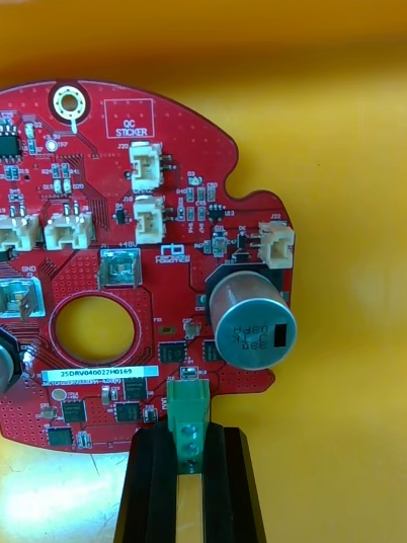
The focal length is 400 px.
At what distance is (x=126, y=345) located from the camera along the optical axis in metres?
0.101

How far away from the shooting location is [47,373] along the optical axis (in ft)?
0.327

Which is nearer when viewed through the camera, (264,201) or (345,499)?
(264,201)

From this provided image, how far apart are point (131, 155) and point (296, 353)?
6.6 centimetres

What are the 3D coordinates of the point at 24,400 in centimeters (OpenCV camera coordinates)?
(-4.6, 3.3, 10.2)

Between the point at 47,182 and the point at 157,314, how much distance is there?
0.038m

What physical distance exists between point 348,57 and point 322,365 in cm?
7.7

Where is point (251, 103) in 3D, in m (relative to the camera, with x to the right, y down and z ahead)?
(0.011, -0.039, 0.091)

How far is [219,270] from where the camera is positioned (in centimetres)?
9.0

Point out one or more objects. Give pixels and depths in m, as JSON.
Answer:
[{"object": "green connector", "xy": [186, 412], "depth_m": 0.095}, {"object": "circuit board", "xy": [111, 273], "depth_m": 0.088}]

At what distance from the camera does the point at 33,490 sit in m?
0.112

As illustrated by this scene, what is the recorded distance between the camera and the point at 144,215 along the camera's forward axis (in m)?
0.081

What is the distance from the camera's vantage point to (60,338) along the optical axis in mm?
98

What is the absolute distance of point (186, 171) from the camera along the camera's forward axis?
81mm

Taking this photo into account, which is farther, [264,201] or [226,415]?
[226,415]

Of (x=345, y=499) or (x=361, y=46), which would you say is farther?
(x=345, y=499)

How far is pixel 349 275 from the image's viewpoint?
4.06 inches

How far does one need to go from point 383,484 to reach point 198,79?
0.404 ft
